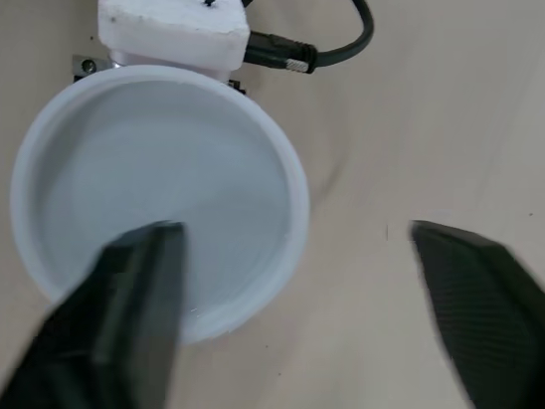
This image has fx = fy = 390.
What's the camera's distance to the white round lid seen at <157, 194> (millimetres)?
100 millimetres
what depth is pixel <300, 54> at
(in millimetres)
149 millimetres
Let me know the depth of pixel <197, 293>. (in millimetres)
103 millimetres
Find the distance between pixel <497, 164> and the camera. (in millimetres)
337 millimetres
Could you estimate how far pixel <276, 164> is from the camera (millimetres)?
104 millimetres
